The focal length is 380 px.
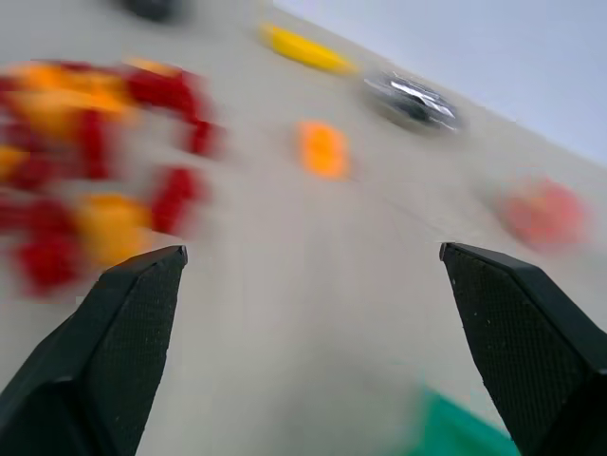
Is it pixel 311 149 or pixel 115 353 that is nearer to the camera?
pixel 115 353

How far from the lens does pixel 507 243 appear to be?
40.1cm

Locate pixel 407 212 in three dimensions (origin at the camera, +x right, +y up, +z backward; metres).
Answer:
(0.116, 0.016, -0.397)

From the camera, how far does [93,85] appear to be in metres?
0.297

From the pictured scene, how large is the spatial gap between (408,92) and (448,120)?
75 mm

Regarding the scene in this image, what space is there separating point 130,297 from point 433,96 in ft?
2.033

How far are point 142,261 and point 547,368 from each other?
3.24 inches

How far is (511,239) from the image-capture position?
407mm

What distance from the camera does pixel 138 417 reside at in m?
0.072

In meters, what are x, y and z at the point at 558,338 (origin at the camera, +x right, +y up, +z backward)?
(0.043, -0.018, -0.061)

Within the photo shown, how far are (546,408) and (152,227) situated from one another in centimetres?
24.4

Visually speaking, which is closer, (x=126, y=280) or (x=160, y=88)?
(x=126, y=280)

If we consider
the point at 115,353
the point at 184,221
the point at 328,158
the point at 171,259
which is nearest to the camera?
the point at 115,353

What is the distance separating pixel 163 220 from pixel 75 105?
0.109 metres

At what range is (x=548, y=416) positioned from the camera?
0.062 meters

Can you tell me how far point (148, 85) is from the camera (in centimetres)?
33.5

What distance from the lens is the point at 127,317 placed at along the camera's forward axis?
0.220 feet

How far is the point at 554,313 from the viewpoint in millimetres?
64

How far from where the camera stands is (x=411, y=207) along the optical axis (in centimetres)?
40.5

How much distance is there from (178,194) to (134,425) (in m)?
0.222

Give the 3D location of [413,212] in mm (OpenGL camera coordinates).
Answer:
(123, 16, -400)

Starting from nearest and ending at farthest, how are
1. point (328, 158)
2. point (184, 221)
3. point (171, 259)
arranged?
point (171, 259), point (184, 221), point (328, 158)

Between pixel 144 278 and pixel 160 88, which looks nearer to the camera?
pixel 144 278
